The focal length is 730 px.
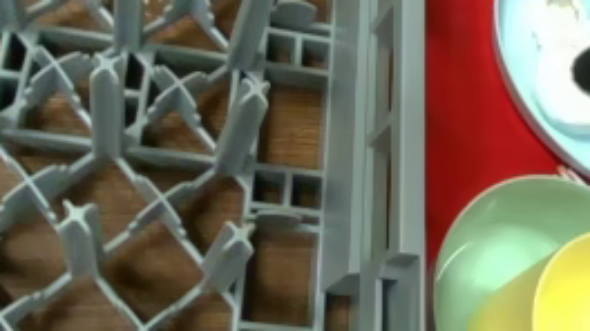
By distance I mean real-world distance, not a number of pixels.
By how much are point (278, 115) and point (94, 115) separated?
104 mm

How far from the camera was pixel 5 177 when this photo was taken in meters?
0.319

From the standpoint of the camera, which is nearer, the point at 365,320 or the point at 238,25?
the point at 365,320

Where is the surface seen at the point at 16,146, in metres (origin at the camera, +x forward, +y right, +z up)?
(0.321, -0.121, 0.009)

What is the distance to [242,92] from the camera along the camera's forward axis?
261 mm

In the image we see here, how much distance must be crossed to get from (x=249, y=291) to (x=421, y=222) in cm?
10.6

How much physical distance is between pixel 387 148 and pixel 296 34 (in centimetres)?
9.7

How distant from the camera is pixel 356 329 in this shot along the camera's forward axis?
0.988ft

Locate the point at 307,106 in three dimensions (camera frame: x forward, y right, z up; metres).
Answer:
(0.363, 0.006, 0.030)

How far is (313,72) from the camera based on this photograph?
1.160 ft

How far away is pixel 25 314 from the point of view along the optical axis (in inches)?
11.63

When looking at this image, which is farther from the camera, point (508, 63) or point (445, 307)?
point (508, 63)

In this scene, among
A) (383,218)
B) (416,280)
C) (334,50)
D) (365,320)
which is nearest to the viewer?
(416,280)

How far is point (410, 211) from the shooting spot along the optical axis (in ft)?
0.819

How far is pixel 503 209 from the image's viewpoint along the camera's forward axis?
33.8cm

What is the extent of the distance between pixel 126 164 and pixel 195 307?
2.70 inches

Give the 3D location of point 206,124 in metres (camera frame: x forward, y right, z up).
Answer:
(0.342, -0.041, 0.020)

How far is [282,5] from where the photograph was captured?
0.347 m

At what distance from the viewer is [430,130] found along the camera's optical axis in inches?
14.68

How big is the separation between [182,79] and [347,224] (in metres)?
0.097

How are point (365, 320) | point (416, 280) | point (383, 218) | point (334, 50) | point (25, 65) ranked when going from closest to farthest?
point (416, 280)
point (365, 320)
point (383, 218)
point (25, 65)
point (334, 50)

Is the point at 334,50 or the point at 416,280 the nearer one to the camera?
the point at 416,280

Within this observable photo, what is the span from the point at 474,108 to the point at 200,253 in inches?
6.49
